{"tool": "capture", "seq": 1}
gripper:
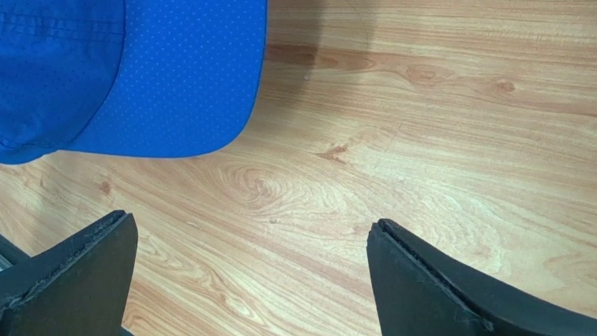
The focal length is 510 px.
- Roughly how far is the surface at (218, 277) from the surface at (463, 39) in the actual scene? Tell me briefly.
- roughly 24.4 cm
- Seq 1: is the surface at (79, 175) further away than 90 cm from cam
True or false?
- false
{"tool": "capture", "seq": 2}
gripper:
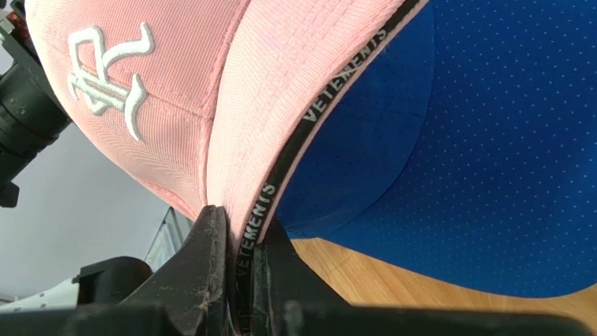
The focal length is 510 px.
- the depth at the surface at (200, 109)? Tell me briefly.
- Looks like 12.9 cm.
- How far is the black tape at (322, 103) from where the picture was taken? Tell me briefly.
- Approximately 9.9 cm.
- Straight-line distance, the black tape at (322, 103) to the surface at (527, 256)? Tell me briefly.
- Approximately 13.6 cm.
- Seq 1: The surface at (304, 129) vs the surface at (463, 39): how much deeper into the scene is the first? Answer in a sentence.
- Depth difference is 5.9 cm.
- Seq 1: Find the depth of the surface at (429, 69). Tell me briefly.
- 31.3 cm or so.
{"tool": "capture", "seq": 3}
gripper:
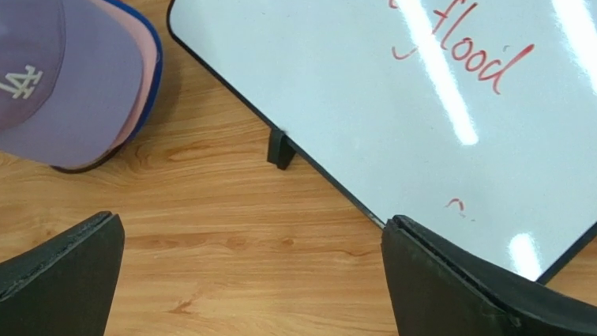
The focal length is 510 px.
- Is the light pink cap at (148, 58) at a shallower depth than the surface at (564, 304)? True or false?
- false
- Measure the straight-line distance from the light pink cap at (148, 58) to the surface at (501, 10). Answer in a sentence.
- My estimate is 29.3 cm.
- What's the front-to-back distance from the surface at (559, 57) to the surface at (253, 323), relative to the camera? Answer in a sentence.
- The surface at (253, 323) is 9.1 cm farther back.
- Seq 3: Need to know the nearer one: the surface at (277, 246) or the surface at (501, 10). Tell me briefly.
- Should be the surface at (501, 10).
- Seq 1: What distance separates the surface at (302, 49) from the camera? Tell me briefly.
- 36.9 cm from the camera.
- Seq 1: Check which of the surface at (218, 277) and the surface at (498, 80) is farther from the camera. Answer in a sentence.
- The surface at (218, 277) is the more distant one.
